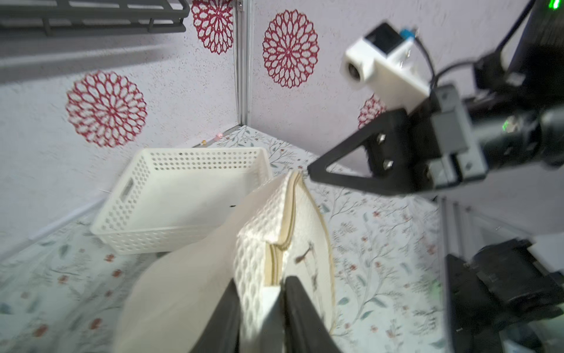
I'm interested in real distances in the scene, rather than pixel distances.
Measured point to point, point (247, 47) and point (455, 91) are 695 mm apart.
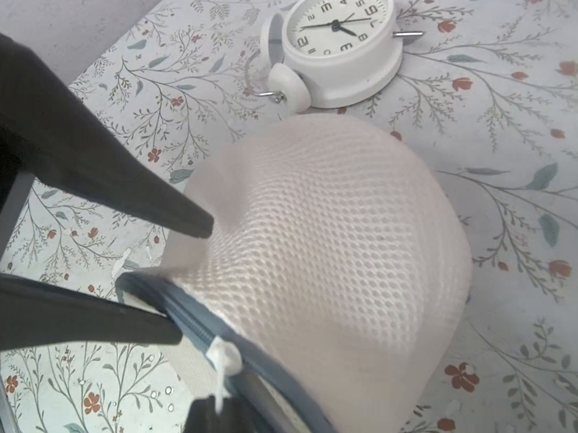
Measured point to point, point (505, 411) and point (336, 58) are 269 mm apart.
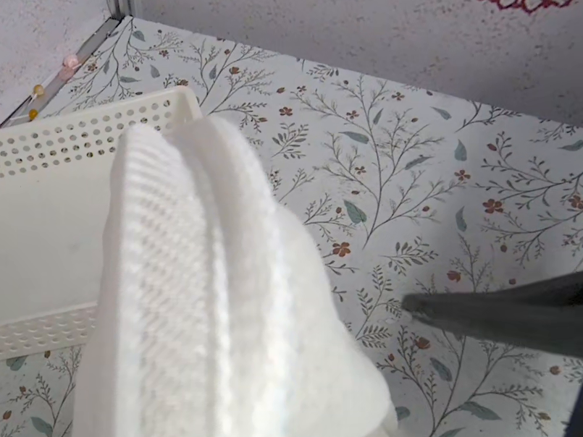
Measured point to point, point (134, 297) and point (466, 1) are 696 mm apart.
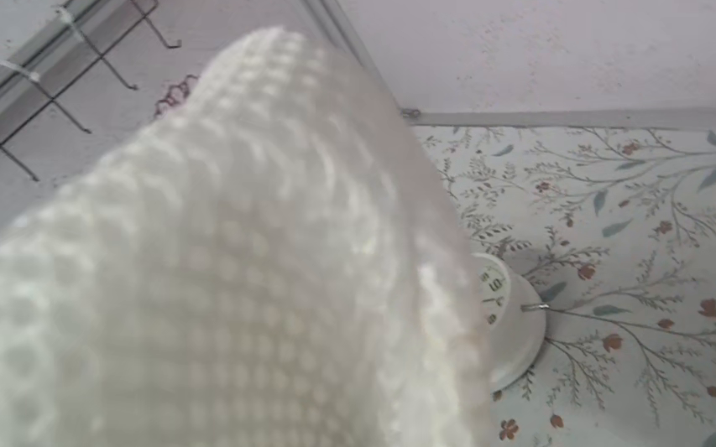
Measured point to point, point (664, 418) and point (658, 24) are 358 mm apart.
